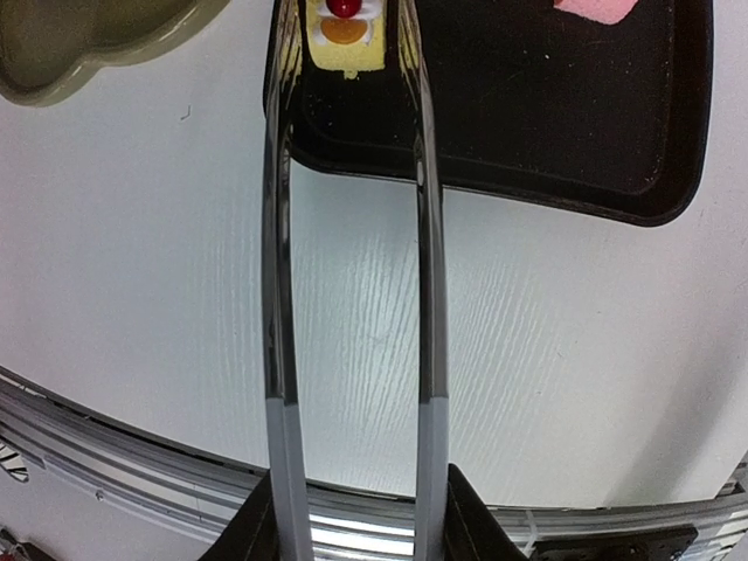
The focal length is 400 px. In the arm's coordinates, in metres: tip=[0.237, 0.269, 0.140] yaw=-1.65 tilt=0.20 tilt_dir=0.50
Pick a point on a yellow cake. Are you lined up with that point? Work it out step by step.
Yellow cake: pixel (344, 43)
Going straight down, the gripper lands at: (390, 299)
Gap right in the image ~ -0.016 m
Gap up in the image ~ 0.128 m
Image right, in the arm's axes = (cos(yaw), sin(yaw)) = (cos(-1.65), sin(-1.65)) = (-0.079, -0.997)
Image up, in the arm's axes = (-sin(yaw), cos(yaw)) = (0.997, -0.079)
Move = gap right * image right + gap up * image up = -0.016 * (-0.079, -0.997) + 0.128 * (0.997, -0.079) = (0.129, 0.006) m
Goal = tip + move = (0.237, 0.269) + (0.129, 0.006) = (0.366, 0.275) m
Distance to move = sqrt(0.129**2 + 0.006**2) = 0.129 m
Lined up (within 0.02 m)? 0.129 >= 0.02, so no
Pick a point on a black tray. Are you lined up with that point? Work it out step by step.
Black tray: pixel (567, 111)
Going straight down, the gripper lands at: (390, 299)
Gap right in the image ~ 0.098 m
Gap up in the image ~ 0.109 m
Image right, in the arm's axes = (cos(yaw), sin(yaw)) = (cos(-1.65), sin(-1.65)) = (-0.079, -0.997)
Image up, in the arm's axes = (-sin(yaw), cos(yaw)) = (0.997, -0.079)
Move = gap right * image right + gap up * image up = 0.098 * (-0.079, -0.997) + 0.109 * (0.997, -0.079) = (0.101, -0.106) m
Goal = tip + move = (0.237, 0.269) + (0.101, -0.106) = (0.338, 0.163) m
Distance to move = sqrt(0.101**2 + (-0.106)**2) = 0.146 m
Lined up (within 0.02 m)? 0.146 >= 0.02, so no
